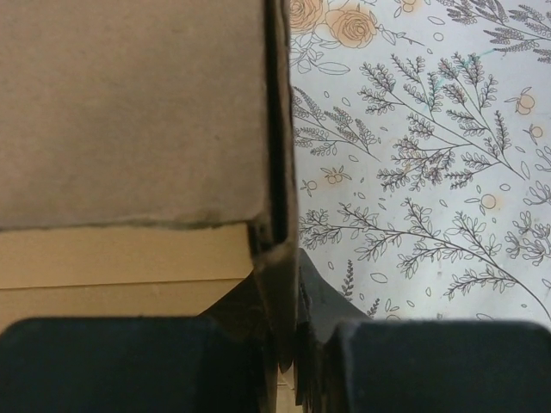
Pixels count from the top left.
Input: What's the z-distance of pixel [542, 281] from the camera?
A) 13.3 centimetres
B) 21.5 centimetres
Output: B) 21.5 centimetres
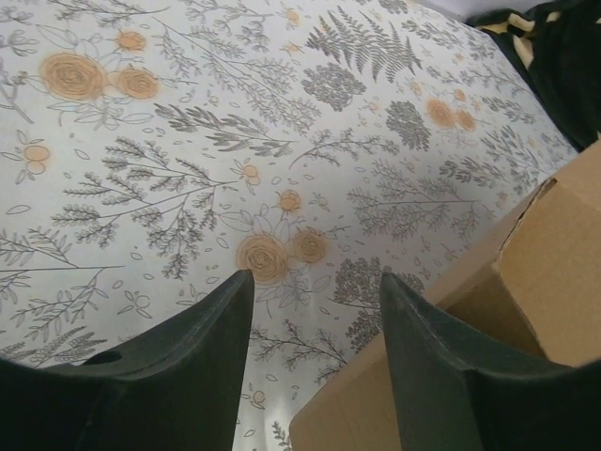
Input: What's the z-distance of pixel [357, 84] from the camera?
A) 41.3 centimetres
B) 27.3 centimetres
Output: A) 41.3 centimetres
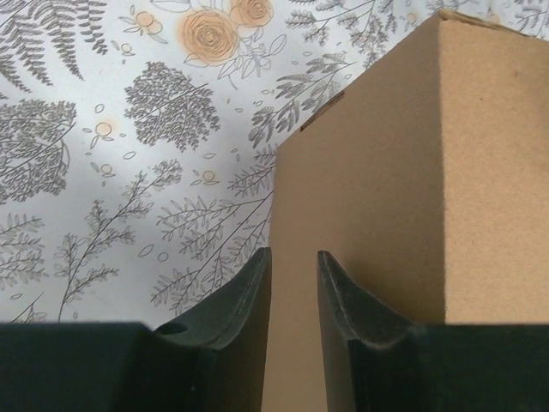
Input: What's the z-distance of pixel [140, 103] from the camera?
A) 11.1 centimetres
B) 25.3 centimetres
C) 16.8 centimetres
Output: B) 25.3 centimetres
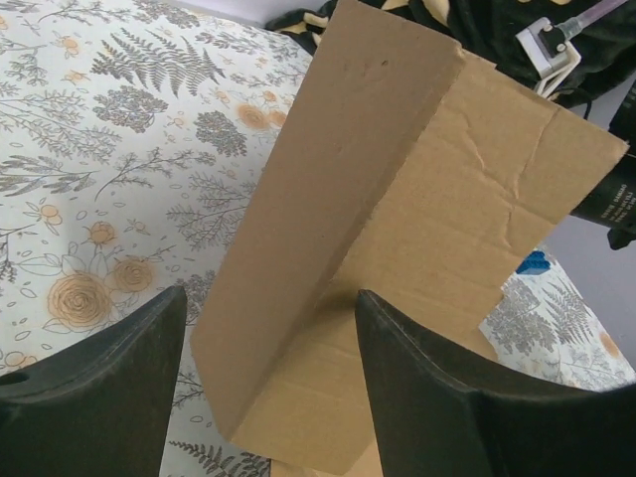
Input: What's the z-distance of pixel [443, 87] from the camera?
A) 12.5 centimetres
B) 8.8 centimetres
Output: A) 12.5 centimetres
